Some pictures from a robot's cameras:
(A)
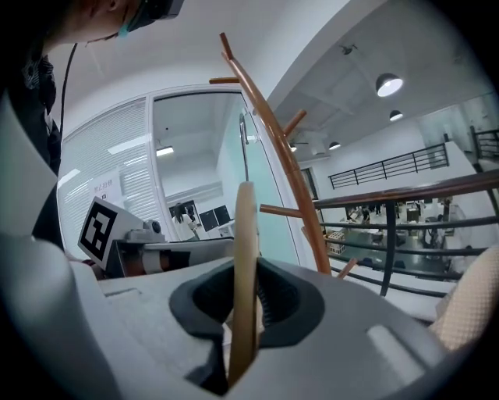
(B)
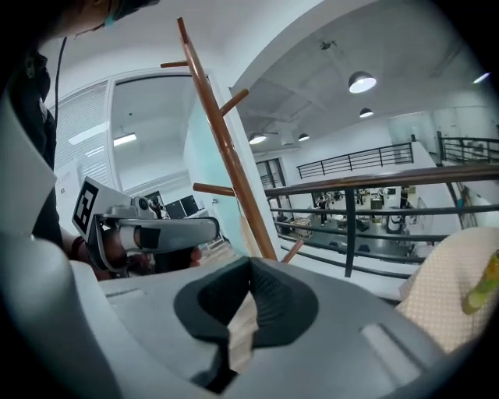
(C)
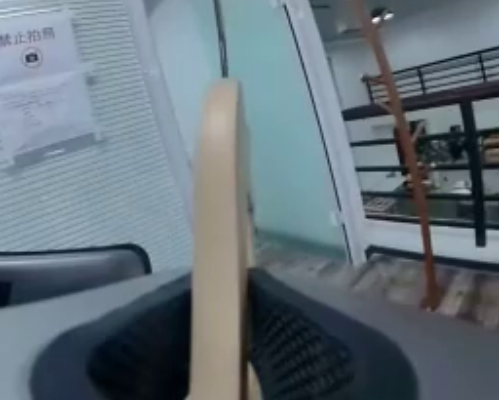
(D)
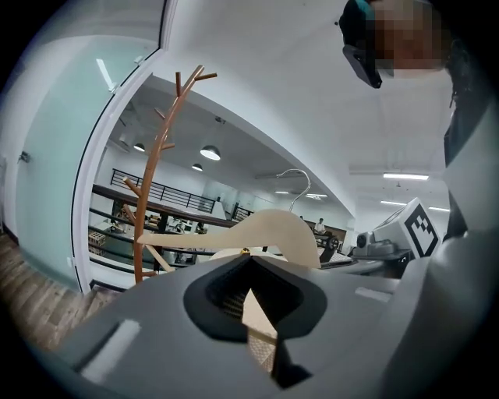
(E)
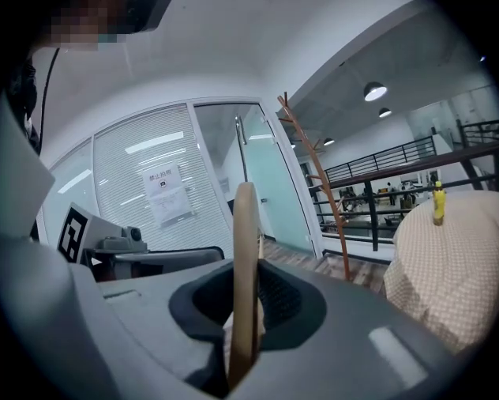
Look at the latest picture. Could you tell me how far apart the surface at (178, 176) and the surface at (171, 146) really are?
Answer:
Roughly 0.32 m
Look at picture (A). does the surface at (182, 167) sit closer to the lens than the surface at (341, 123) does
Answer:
Yep
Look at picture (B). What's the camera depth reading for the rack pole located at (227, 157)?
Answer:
Roughly 0.22 m
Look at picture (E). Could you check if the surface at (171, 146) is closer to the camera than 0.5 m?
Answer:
Nope
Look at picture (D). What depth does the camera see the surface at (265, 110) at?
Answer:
Roughly 1.45 m
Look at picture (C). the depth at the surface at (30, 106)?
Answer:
Roughly 0.80 m
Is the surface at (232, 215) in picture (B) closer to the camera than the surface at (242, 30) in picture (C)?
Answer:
Yep
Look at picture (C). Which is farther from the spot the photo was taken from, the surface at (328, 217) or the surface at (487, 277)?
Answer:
The surface at (328, 217)
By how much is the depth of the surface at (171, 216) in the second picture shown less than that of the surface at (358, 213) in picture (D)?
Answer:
2.43 m
